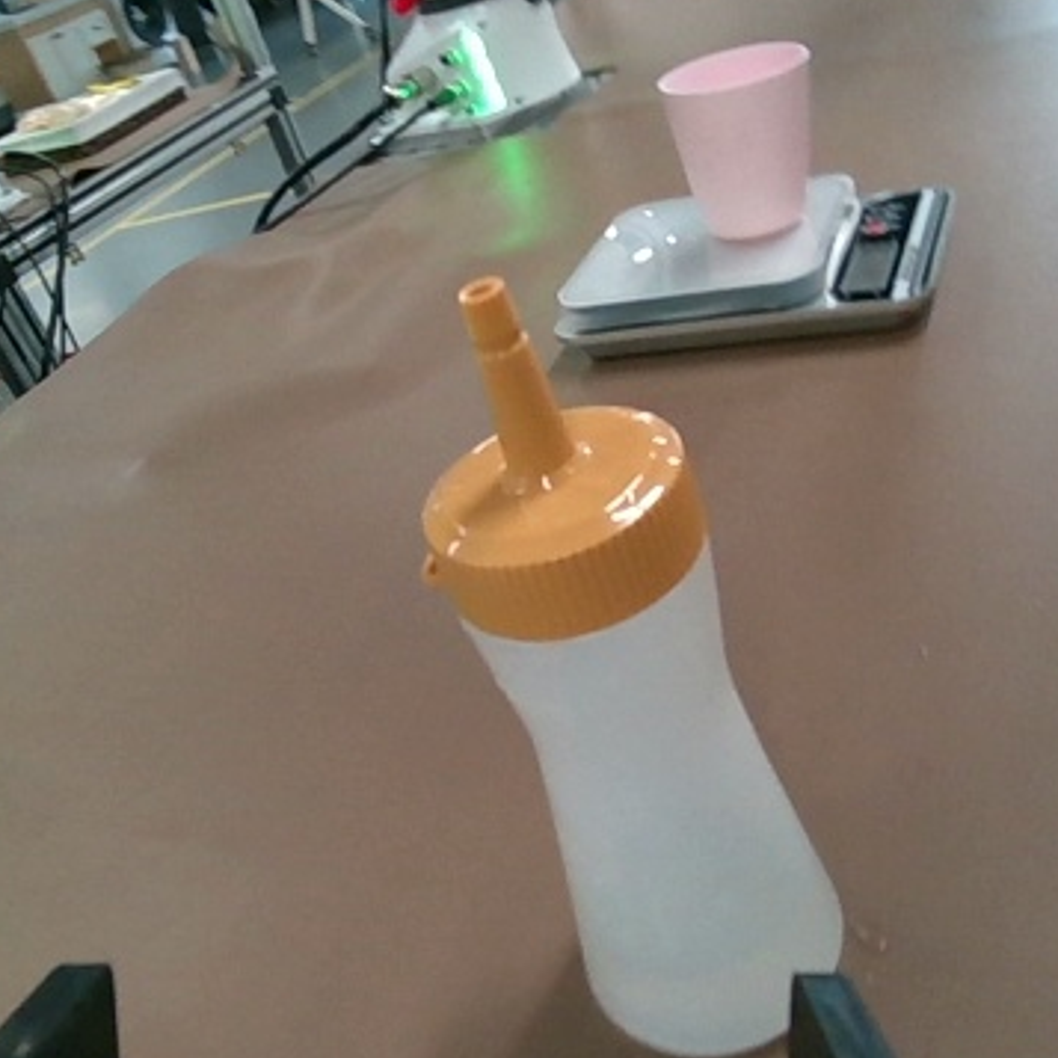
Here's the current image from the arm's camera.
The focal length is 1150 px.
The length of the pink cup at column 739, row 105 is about 0.099 metres.
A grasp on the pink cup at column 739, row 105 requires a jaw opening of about 0.067 metres.
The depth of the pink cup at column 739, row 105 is 0.561 metres.
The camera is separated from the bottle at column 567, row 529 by 0.203 metres.
